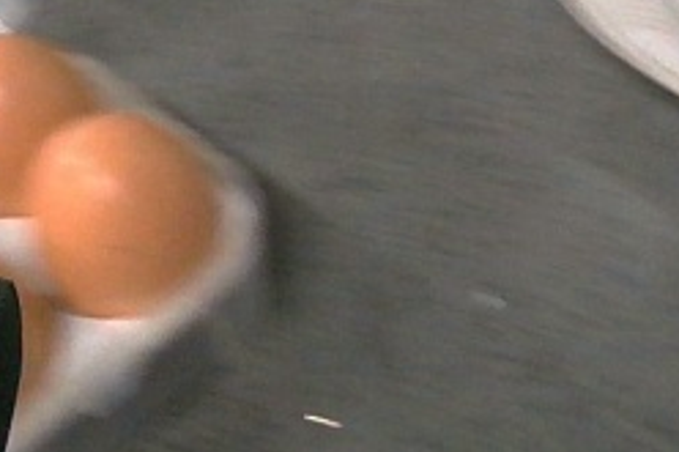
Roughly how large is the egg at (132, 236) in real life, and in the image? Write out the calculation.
Real size ≈ 4.3 cm
Opposite edges: (99, 113), (151, 306)
Apparent size = √((151 - 99)² + (306 - 113)²) = 200 px
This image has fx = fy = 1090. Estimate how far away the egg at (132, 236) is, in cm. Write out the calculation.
Depth = focal length · real size / apparent size = 1090 · 4.3 / 200 = 23.4 cm
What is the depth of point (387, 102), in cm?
31.8
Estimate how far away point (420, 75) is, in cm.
32.6
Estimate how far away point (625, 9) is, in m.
0.277
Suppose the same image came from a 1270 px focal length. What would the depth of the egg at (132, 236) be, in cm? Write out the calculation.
Depth = focal length · real size / apparent size = 1270 · 4.3 / 200 = 27.3 cm
